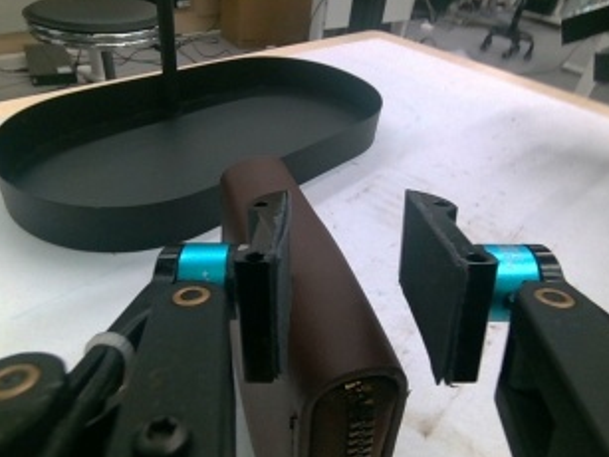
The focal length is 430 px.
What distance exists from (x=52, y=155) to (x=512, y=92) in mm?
484

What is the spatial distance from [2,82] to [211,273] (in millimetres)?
2227

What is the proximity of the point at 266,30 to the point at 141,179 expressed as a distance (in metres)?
2.402

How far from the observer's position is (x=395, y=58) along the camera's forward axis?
22.21 inches

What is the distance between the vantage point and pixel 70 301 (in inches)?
8.04

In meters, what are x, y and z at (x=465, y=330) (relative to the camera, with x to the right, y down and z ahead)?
(0.031, 0.020, 0.083)

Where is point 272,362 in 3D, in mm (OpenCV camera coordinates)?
(-6, 26, 84)

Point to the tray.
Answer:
(38, 173)

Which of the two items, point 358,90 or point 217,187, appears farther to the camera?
point 358,90

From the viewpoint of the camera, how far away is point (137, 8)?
108.1 cm

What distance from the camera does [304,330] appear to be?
0.310 feet

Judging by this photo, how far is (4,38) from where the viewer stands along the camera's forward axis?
1980 mm

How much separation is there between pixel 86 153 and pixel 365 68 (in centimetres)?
34.3

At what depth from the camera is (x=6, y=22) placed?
1.549 metres

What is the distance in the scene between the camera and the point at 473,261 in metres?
0.080

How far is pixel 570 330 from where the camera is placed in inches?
2.57

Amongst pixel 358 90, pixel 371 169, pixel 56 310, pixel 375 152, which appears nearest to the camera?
pixel 56 310

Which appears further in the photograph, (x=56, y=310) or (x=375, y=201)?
(x=375, y=201)
